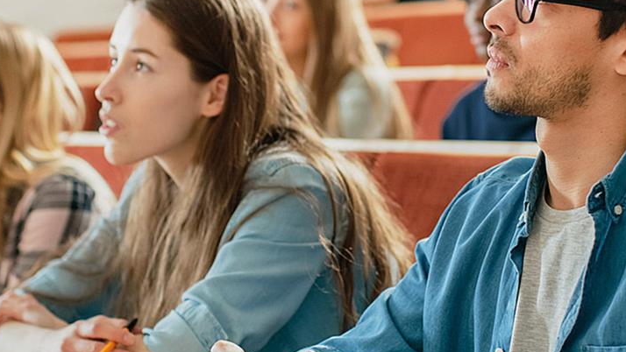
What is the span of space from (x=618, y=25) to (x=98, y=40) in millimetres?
4840

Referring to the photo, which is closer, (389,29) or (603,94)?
(603,94)

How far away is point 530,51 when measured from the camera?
4.53ft

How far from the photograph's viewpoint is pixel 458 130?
3172 millimetres

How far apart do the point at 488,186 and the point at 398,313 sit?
181mm

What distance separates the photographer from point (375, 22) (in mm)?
5042

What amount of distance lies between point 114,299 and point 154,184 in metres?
0.20

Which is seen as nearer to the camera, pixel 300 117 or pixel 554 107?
pixel 554 107

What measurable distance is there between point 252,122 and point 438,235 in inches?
20.0

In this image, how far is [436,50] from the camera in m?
4.69

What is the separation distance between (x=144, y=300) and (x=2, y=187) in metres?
0.51

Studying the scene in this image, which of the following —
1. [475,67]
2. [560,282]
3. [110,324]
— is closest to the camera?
[560,282]

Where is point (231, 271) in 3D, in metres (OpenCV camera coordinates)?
(-0.11, 0.13, 1.76)

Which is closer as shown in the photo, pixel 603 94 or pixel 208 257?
pixel 603 94

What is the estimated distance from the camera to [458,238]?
4.94ft

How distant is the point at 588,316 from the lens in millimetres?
1318

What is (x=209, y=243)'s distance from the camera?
189 cm

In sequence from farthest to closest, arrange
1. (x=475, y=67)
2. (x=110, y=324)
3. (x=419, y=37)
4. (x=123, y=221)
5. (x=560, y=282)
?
1. (x=419, y=37)
2. (x=475, y=67)
3. (x=123, y=221)
4. (x=110, y=324)
5. (x=560, y=282)

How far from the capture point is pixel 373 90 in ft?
11.2

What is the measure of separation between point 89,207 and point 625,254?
1224 mm

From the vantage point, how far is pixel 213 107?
196cm

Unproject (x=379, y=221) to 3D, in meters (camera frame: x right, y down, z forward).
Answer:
(0.10, 0.07, 1.91)

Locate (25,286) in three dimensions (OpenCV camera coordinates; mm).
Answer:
(-442, 171, 2049)
